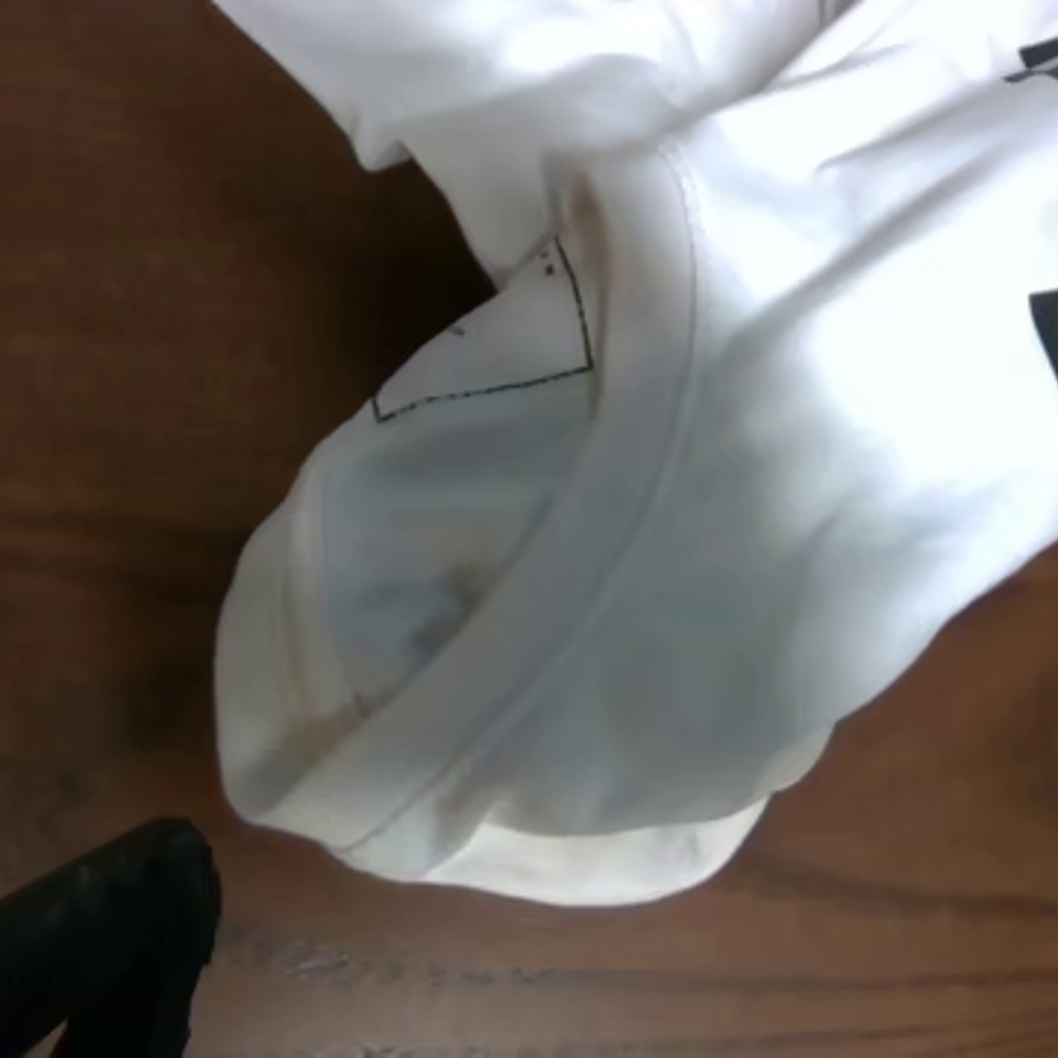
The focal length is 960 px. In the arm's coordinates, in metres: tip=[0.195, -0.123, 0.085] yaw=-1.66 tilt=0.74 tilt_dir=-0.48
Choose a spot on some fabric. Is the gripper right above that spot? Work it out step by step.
Fabric: at (847, 348)
Spot straight below the gripper: (540, 821)
Gap right in the picture ≈ 0.050 m
Gap up in the picture ≈ 0.081 m
Picture right, in the arm's axes = (cos(yaw), sin(yaw)) = (cos(-1.66), sin(-1.66)) = (-0.089, -0.996)
Picture up, in the arm's axes = (-sin(yaw), cos(yaw)) = (0.996, -0.089)
Move = gap right · picture right + gap up · picture up = 0.050 · (-0.089, -0.996) + 0.081 · (0.996, -0.089) = (0.076, -0.057) m
New position = tip + move = (0.195, -0.123) + (0.076, -0.057) = (0.271, -0.180) m
Length of the move = √(0.076² + (-0.057)²) = 0.095 m
Lined up (within 0.02 m)? 0.095 ≥ 0.02, so no
